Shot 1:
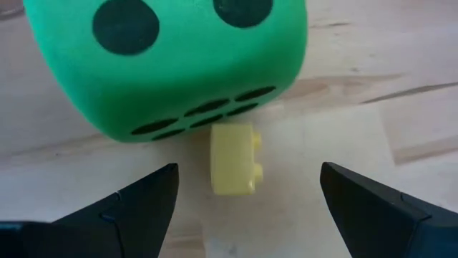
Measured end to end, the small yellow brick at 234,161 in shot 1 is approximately 33 mm.
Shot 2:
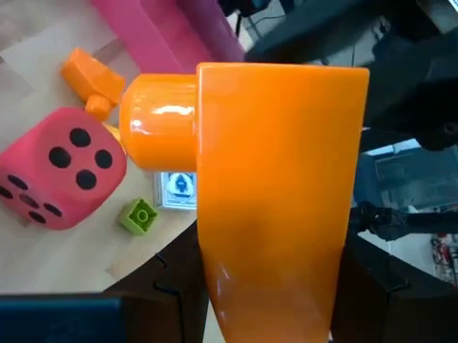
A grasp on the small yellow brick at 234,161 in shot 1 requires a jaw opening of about 20 mm.
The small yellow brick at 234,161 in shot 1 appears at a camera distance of 107 mm.
